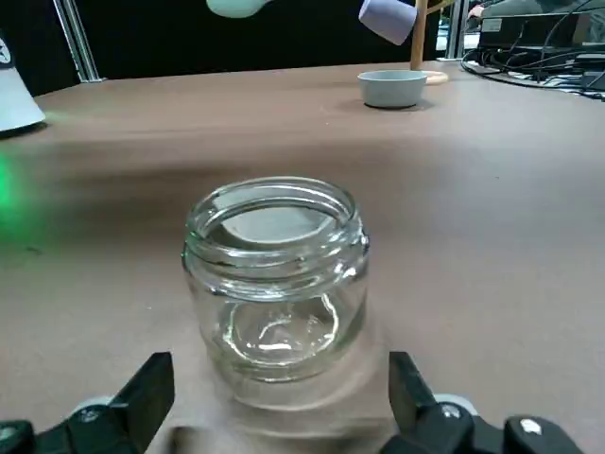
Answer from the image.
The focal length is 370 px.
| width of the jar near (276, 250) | 10.2 cm |
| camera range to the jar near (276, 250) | 18.6 cm |
